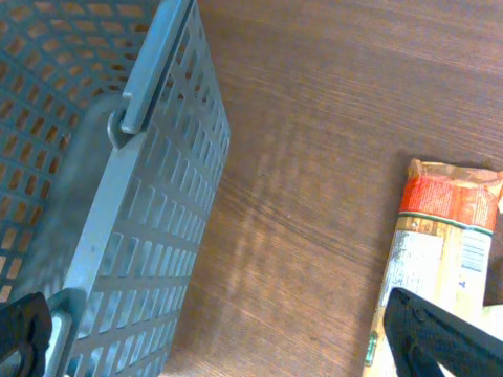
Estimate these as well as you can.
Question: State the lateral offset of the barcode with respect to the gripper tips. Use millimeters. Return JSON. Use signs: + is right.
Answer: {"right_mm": 250}

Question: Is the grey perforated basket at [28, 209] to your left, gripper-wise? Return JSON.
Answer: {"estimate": true}

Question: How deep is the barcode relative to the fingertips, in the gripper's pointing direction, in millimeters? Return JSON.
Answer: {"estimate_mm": 202}

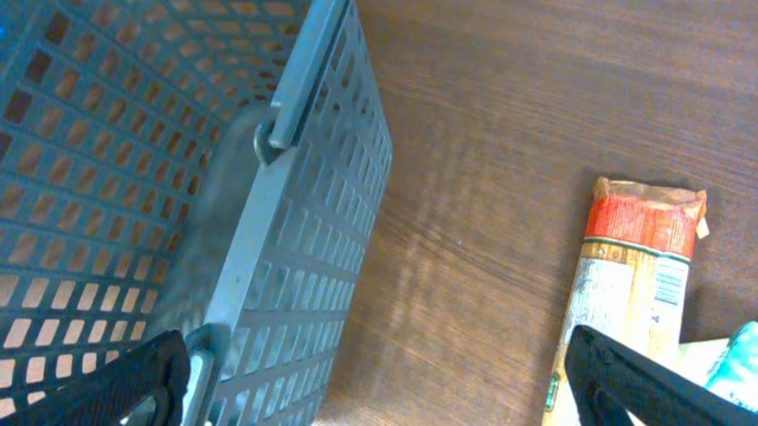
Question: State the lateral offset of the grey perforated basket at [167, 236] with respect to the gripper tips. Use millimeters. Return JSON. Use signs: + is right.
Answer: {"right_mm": -248}

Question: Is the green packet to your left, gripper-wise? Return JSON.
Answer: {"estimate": false}

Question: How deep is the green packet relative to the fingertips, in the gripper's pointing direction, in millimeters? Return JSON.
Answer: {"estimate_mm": 137}

